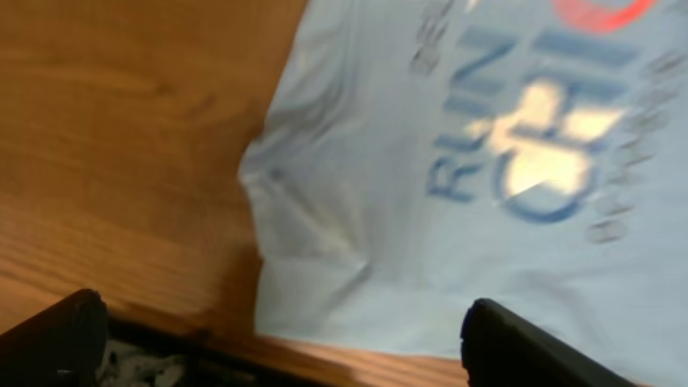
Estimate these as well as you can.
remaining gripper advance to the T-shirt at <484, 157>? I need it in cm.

Around 19.6 cm forward.

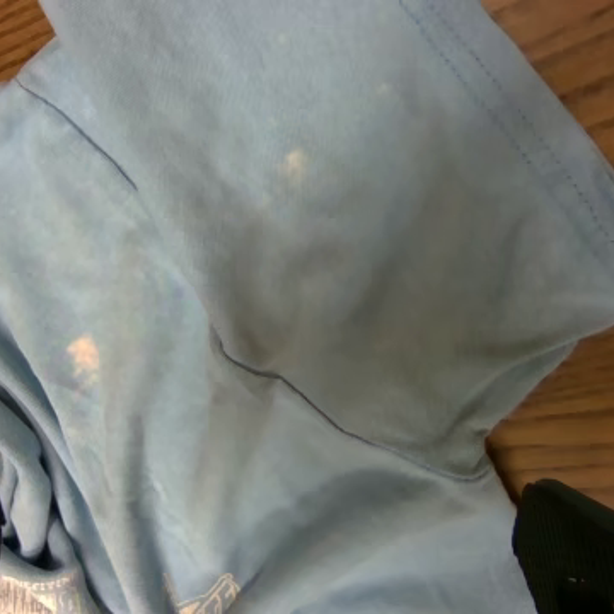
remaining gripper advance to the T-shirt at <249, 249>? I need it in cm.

Around 10.4 cm forward.

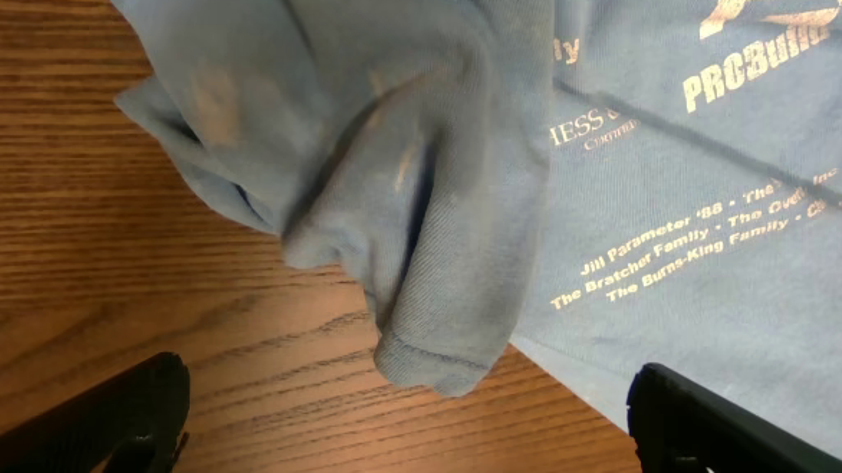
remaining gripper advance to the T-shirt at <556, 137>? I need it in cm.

Around 7.7 cm forward.

